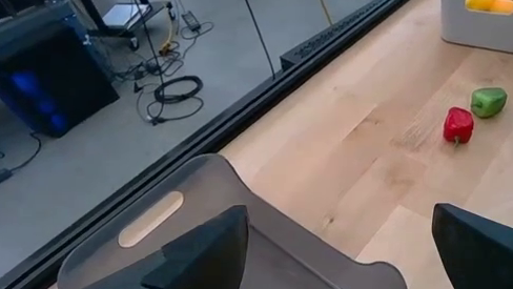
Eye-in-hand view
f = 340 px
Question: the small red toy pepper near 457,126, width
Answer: Around 0.027 metres across.

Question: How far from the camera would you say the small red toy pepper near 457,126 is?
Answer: Roughly 0.338 metres from the viewpoint.

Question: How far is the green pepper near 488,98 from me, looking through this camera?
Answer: I'd say 0.357 metres.

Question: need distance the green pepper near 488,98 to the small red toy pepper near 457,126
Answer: Just about 0.055 metres.

